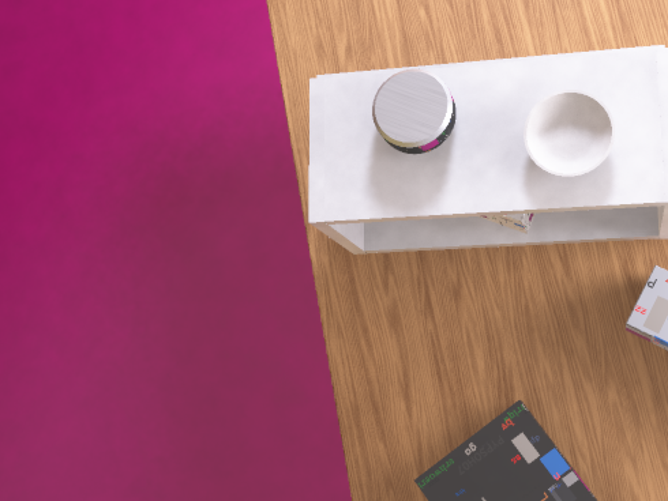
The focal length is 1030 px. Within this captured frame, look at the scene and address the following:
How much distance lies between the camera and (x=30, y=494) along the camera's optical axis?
2318 millimetres

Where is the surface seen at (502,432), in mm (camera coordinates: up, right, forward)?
(-208, 193, 1173)

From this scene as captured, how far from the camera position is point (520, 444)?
1165 mm

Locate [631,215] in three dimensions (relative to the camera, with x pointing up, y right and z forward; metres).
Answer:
(0.041, 0.349, 1.190)

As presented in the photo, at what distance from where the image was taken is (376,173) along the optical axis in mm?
1097

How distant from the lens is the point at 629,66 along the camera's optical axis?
1.04 m

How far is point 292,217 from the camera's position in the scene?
2271mm

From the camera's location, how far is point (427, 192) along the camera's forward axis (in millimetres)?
1078

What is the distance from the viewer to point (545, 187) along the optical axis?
3.429ft

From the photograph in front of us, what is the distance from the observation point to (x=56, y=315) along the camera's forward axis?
238.1cm

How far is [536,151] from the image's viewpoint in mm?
1043
